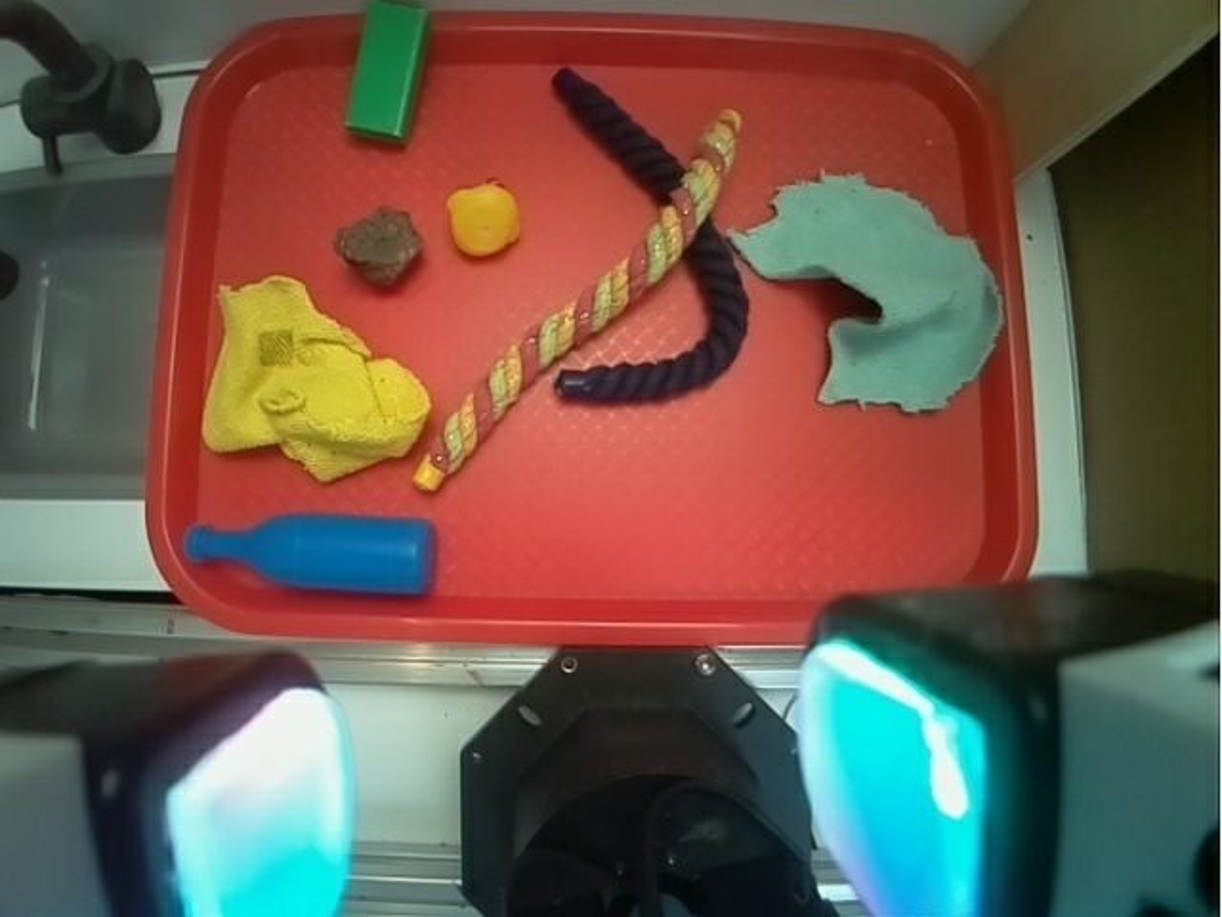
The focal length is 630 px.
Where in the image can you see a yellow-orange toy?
(482, 220)
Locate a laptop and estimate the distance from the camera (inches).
not in this picture
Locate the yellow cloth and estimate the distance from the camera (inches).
(306, 384), 10 in
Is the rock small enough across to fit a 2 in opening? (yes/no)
yes
